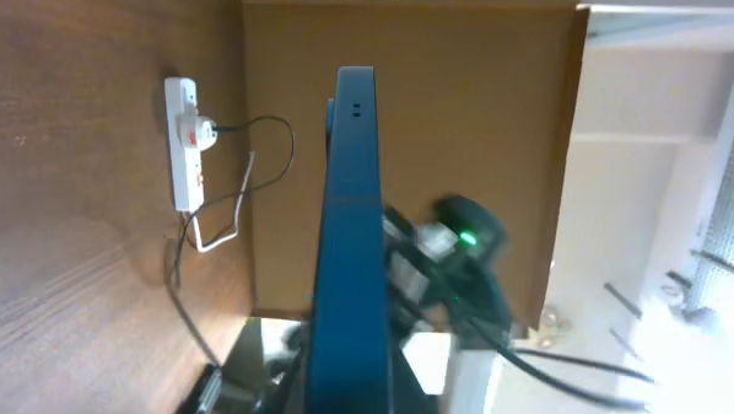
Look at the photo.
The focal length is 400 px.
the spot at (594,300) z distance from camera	281 cm.
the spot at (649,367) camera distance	251 cm.
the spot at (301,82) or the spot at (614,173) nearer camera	The spot at (301,82).
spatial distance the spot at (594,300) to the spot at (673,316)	59 cm.
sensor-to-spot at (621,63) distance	221 cm.
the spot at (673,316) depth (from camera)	223 cm.
